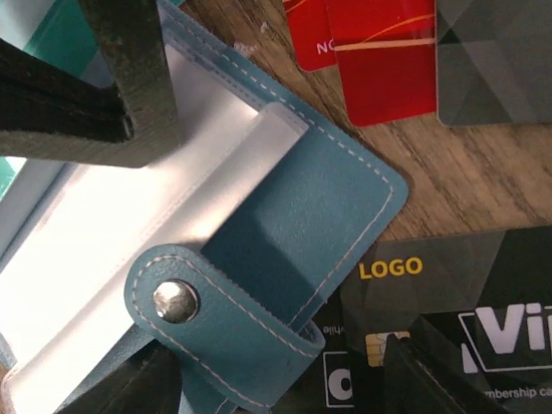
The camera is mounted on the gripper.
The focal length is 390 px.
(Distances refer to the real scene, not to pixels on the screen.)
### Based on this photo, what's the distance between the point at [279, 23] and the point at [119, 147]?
50 millimetres.

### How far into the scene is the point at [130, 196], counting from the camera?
99 millimetres.

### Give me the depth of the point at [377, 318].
98 millimetres.

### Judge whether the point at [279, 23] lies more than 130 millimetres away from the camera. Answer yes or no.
No.

